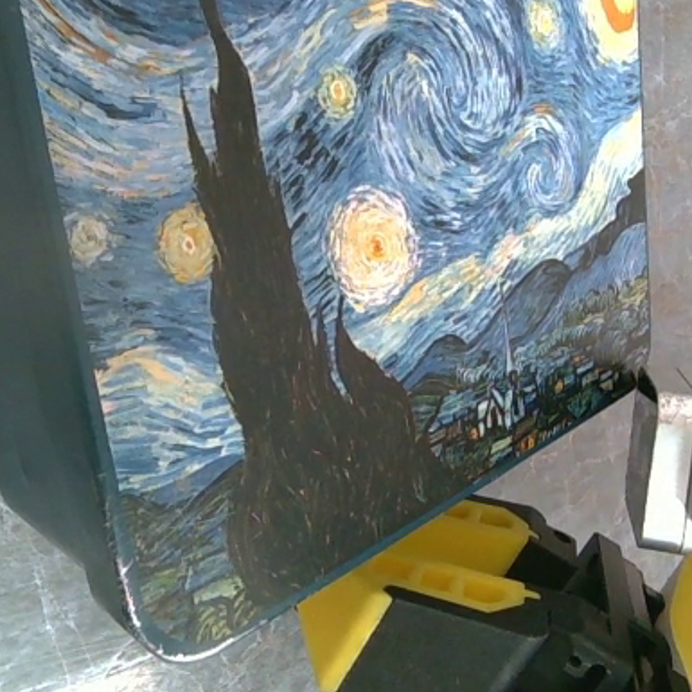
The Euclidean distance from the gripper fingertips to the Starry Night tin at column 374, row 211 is 0.069 m.
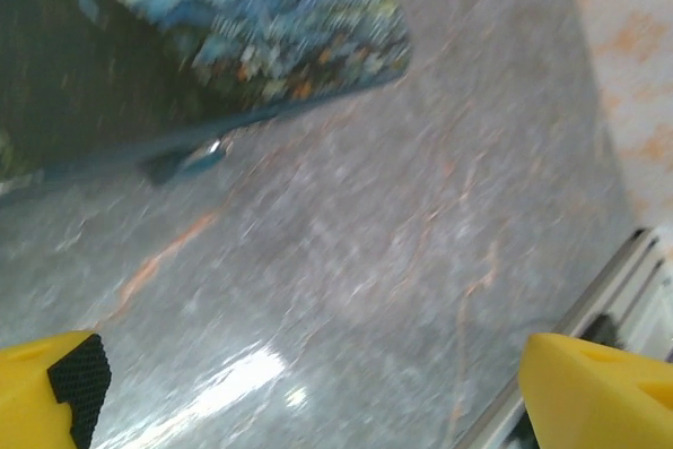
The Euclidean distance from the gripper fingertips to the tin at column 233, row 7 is 0.102 m.
